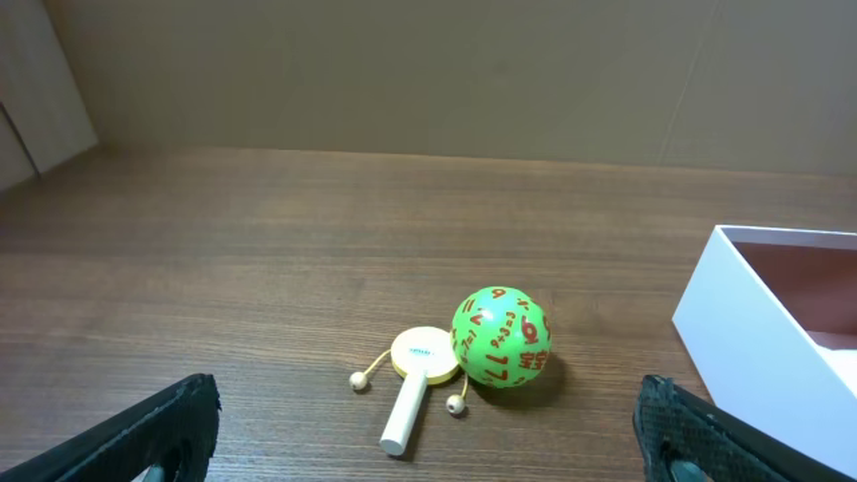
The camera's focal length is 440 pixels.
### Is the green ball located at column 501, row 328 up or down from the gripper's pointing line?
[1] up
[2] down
[2] down

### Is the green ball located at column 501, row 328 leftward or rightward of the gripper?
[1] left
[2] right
[2] right

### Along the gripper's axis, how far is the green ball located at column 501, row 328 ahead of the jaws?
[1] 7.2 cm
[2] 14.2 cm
[2] 14.2 cm

